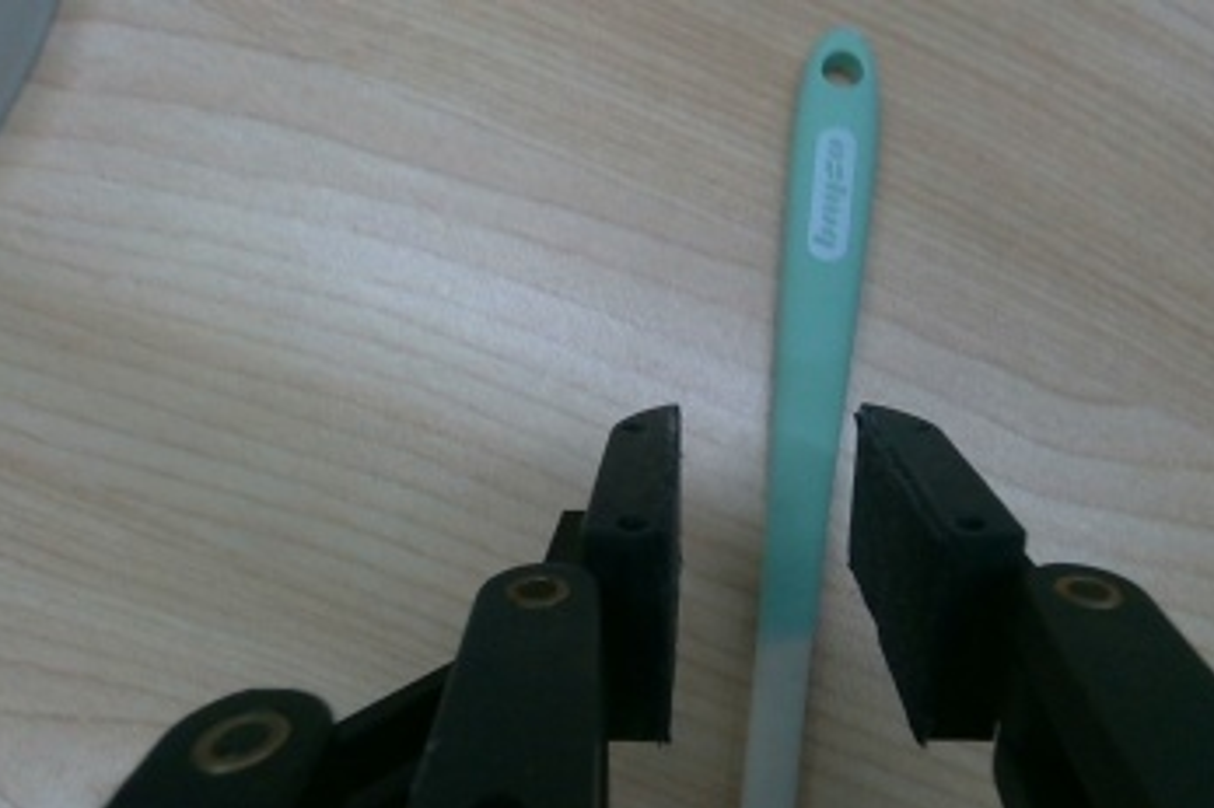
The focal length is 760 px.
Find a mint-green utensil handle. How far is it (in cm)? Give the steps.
Position in the image: (820, 264)
Edges: (767, 431), (836, 437)
Size in pixels = √((836 - 767)² + (437 - 431)²) = 69 px
True size ≈ 1.2 cm
Distance from the camera = focal length × true size / size in pixels = 760 × 1.2 / 69 = 13.2 cm
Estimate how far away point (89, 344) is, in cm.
13.5
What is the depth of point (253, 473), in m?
0.133
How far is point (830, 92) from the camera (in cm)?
13.8
